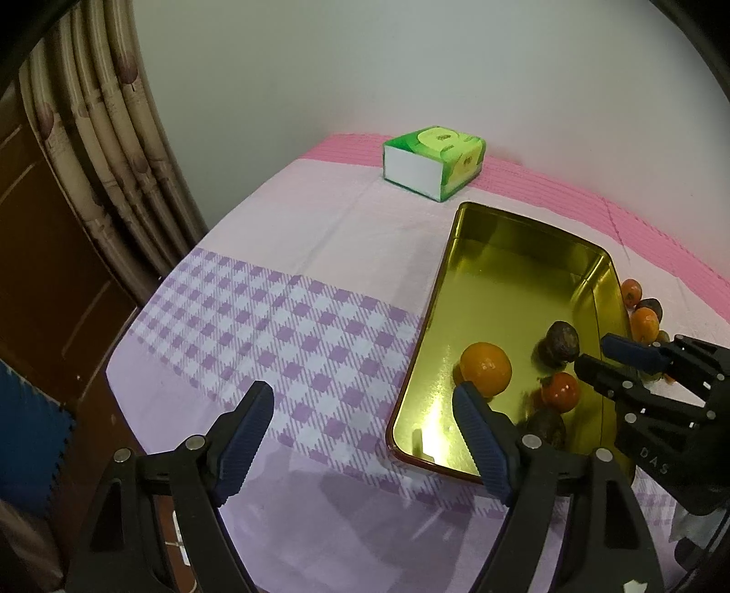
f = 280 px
Q1. distance from camera to the bench at (273, 319)?
A: 9 in
B: 20 in
A1. A

Q2. How far does the camera sit from point (172, 360)?
A: 3 in
B: 9 in
C: 5 in
D: 16 in
A2. B

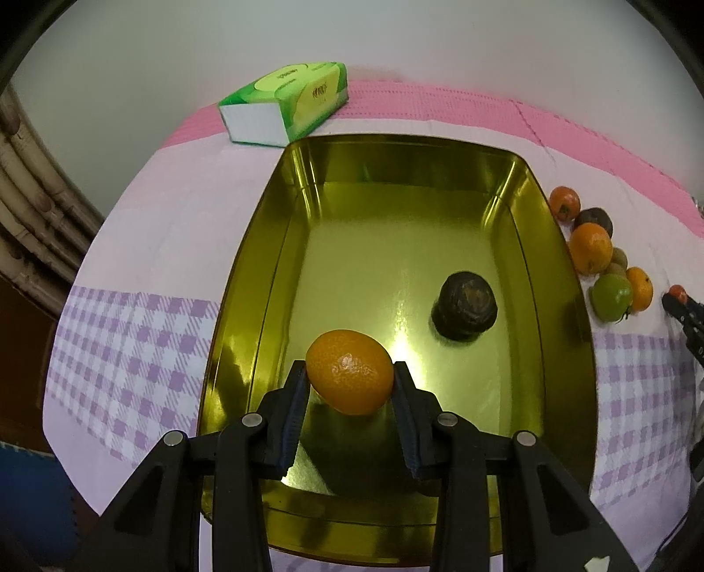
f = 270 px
Q3. distance from camera to the gold tin at (246, 246)?
A: 5 in
B: 2 in
C: 3 in
A3. A

Q4. How far does the camera sit from the green tissue pack at (286, 102)?
A: 8 in
B: 4 in
C: 2 in
A4. A

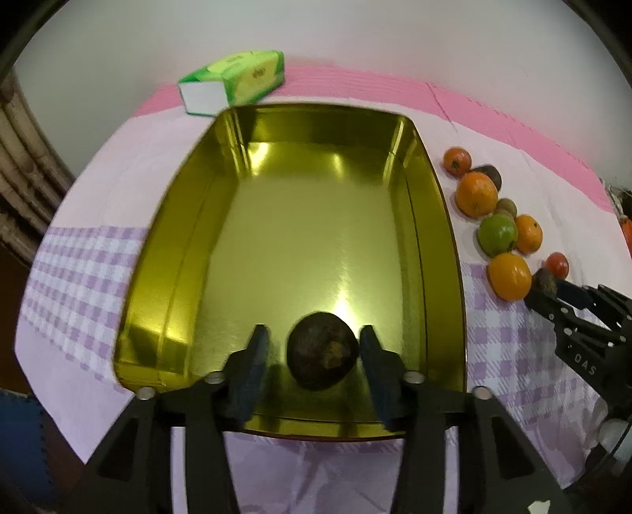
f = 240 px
Q5. distance from camera to the dark wrinkled fruit at (322, 349)?
A: 8 in
B: 4 in
A5. B

Q6. How far does the camera sit from the gold-lined tin at (427, 168)?
A: 6 in
B: 4 in
C: 3 in
A6. A

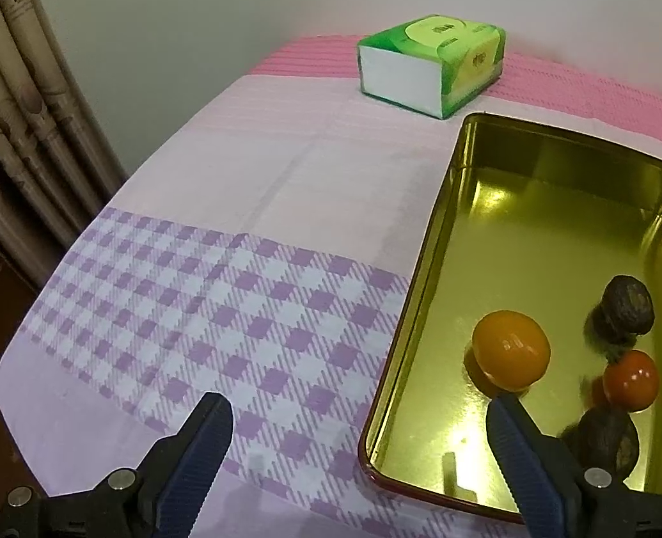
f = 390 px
Q7. distance from camera to the small red-orange fruit at (630, 380)?
A: 8 in
B: 6 in
A7. B

Q8. How far does the camera sit from the green tissue box at (432, 64)?
A: 12 in
B: 20 in
A8. A

